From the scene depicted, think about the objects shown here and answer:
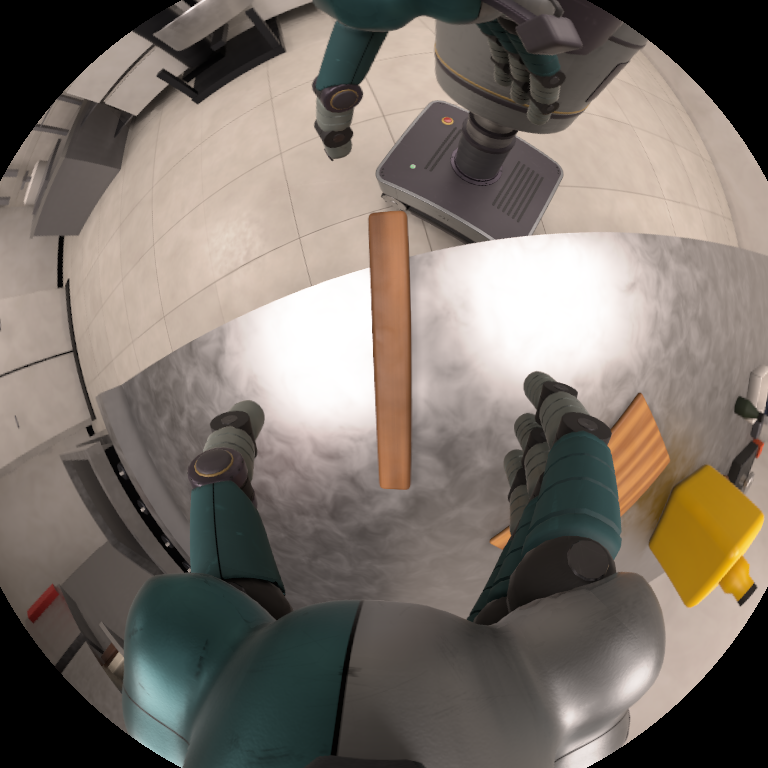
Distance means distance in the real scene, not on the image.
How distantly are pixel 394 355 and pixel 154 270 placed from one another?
2.12 metres

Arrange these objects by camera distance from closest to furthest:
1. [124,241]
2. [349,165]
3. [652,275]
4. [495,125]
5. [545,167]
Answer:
[652,275] < [495,125] < [545,167] < [349,165] < [124,241]

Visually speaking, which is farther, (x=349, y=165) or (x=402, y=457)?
(x=349, y=165)

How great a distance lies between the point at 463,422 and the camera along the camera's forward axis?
0.36 m

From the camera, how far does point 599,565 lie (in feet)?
0.11

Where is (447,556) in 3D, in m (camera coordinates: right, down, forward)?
(0.132, 0.358, 0.451)

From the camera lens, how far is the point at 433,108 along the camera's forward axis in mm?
630

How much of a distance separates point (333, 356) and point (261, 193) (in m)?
1.38

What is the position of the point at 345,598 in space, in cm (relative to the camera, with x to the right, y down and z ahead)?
(-10.8, 60.2, 55.7)

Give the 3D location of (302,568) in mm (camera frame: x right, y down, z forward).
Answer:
(-209, 473, 532)

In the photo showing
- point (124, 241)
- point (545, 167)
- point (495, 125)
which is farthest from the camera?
point (124, 241)

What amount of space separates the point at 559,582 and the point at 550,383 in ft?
0.47

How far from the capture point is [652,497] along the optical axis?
1.161 ft

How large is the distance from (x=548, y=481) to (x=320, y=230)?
135.1cm

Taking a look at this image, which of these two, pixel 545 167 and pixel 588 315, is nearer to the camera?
pixel 588 315

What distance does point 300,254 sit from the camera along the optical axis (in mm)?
1154

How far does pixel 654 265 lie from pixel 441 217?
786mm

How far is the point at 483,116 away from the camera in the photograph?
1.012 feet

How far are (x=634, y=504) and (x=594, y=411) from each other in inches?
13.61

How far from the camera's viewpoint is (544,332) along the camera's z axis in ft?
1.02

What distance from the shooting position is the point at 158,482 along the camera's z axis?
0.52m

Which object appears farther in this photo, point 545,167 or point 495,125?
point 545,167

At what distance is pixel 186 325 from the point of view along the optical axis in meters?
1.35
